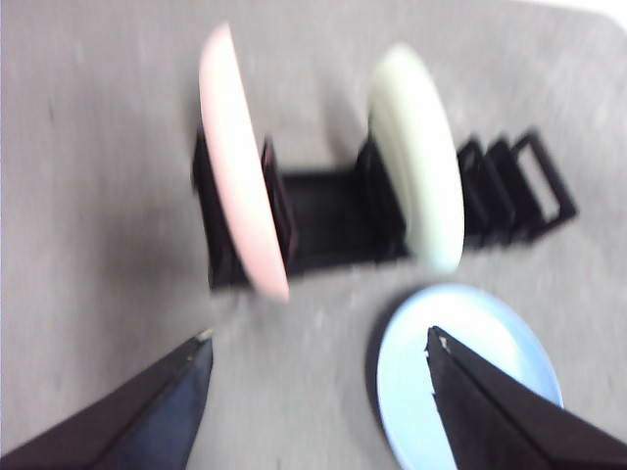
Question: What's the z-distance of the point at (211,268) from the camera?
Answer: 39.0 centimeters

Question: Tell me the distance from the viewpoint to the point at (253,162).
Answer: 26.2 centimeters

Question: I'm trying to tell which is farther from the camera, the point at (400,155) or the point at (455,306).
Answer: the point at (455,306)

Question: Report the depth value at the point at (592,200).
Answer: 64.3 centimeters

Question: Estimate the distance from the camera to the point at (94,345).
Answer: 35.2 centimeters

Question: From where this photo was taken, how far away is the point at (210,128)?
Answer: 27.0 centimeters

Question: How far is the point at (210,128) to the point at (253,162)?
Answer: 3.6 centimeters

